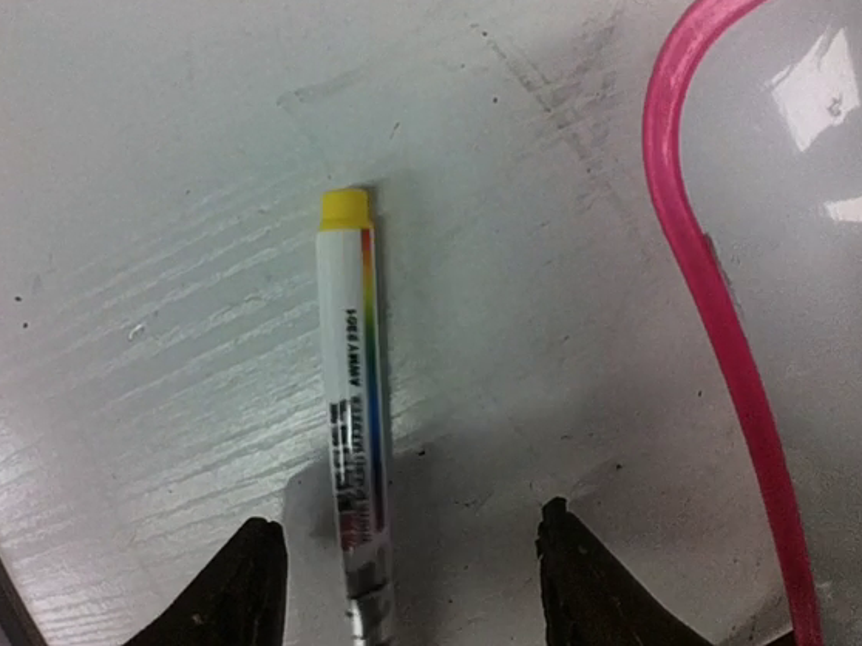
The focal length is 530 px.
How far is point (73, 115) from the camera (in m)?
0.11
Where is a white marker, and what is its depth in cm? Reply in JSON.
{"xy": [349, 384], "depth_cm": 9.7}
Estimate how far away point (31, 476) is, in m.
0.11
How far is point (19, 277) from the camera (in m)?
0.11
